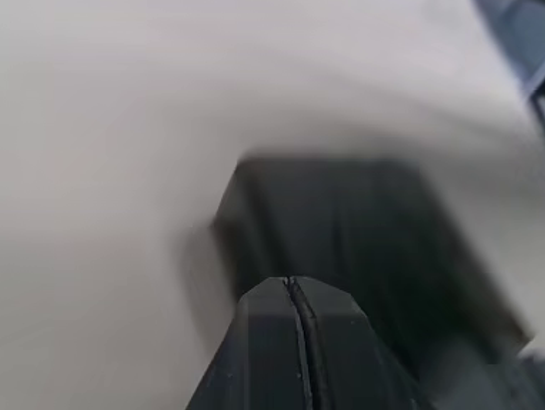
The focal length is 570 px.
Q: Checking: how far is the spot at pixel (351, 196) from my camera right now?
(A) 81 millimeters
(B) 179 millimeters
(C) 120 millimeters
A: (B)
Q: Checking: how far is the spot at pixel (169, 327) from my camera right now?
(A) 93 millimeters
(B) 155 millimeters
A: (B)
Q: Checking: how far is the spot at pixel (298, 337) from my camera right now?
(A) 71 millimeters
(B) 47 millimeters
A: (A)
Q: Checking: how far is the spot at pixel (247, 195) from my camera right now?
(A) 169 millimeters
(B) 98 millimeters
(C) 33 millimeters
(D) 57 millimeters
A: (A)
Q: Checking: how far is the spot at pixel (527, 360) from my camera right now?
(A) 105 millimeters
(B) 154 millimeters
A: (B)
